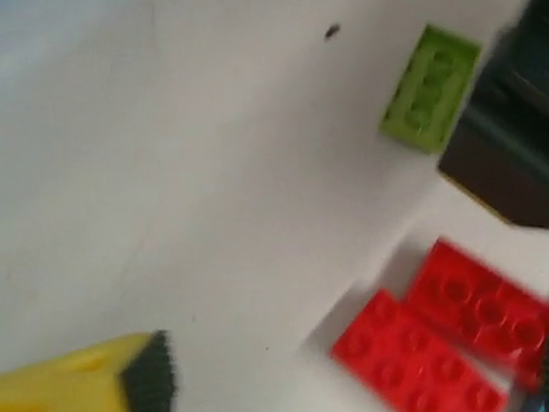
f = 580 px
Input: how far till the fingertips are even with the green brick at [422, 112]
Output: Roughly 189 millimeters.
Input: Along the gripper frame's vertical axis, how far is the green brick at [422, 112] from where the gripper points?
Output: The gripper should go 33 millimeters down.
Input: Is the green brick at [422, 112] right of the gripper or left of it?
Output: Right, I think.
